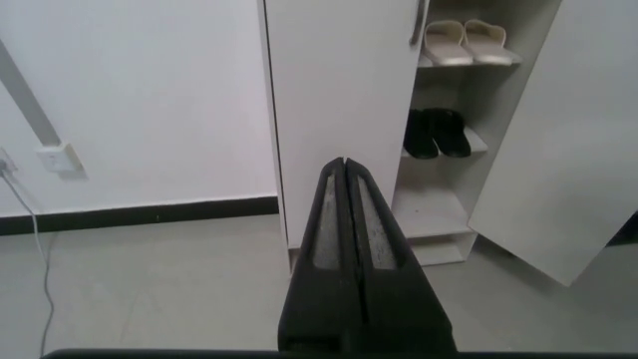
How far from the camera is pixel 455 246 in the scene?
88.0 cm

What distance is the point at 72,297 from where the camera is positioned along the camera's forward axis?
800 mm

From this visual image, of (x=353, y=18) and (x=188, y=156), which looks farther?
(x=188, y=156)

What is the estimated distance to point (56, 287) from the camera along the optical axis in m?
0.818

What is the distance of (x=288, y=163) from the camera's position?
0.579m

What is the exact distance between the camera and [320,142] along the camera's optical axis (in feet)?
1.853

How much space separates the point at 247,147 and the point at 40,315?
627mm

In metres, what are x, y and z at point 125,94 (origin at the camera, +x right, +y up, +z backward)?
(-0.430, 0.201, -0.730)

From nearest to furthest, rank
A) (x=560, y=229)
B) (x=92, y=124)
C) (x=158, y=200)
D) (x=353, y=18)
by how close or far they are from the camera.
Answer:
(x=353, y=18)
(x=560, y=229)
(x=92, y=124)
(x=158, y=200)

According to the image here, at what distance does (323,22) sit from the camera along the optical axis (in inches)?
17.46

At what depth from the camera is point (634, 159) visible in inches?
19.69

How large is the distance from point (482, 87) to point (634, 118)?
0.283 metres

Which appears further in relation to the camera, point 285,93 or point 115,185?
point 115,185

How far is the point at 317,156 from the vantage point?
0.582 metres

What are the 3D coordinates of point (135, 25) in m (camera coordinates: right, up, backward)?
(-0.363, 0.317, -0.650)

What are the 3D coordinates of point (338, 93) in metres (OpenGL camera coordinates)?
(0.034, 0.143, -0.513)

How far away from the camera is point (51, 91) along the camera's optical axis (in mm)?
710

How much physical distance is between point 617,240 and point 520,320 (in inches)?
17.74

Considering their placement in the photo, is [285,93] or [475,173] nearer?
[285,93]

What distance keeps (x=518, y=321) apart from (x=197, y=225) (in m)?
0.864

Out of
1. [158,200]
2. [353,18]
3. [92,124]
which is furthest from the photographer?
[158,200]

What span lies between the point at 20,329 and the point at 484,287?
1.106 m

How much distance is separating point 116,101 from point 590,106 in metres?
0.920
